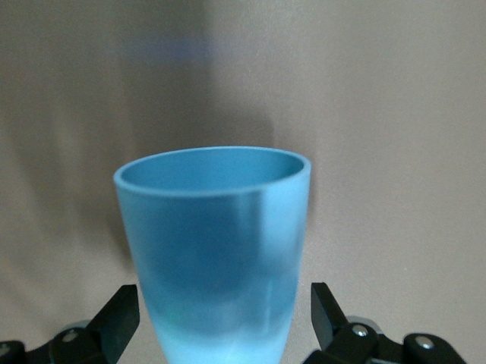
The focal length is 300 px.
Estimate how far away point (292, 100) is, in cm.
15.7
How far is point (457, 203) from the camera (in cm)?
18.0
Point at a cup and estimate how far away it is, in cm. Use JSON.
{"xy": [216, 251], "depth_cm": 10.7}
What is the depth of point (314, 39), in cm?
15.2
